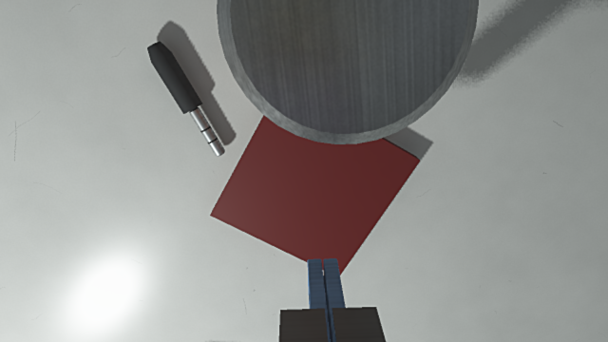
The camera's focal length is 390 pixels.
<question>What's the fingertip-to-target distance if the target is the can at (345, 61)?</question>
<answer>106 mm.</answer>
<question>You're looking through the wrist camera. How would you move to aim straight at the plug at (182, 91)?</question>
<answer>Left 71 mm; up 67 mm.</answer>
<question>Sideways adjustment for the tile at (312, 192)?</question>
<answer>Left 2 mm.</answer>
<question>On which side, left or right, of the fingers is point (227, 160)?</question>
<answer>Left.</answer>
<question>Looking at the image, does point (607, 289) sit to the right of the end effector?</question>
<answer>Yes.</answer>
<question>Give the straight-line distance between point (254, 246) and the tool tip.</question>
<answer>89 mm.</answer>
<question>How much further along its pointing direction must the tool tip go to reach the level of the plug at (182, 91)?</question>
<answer>66 mm.</answer>
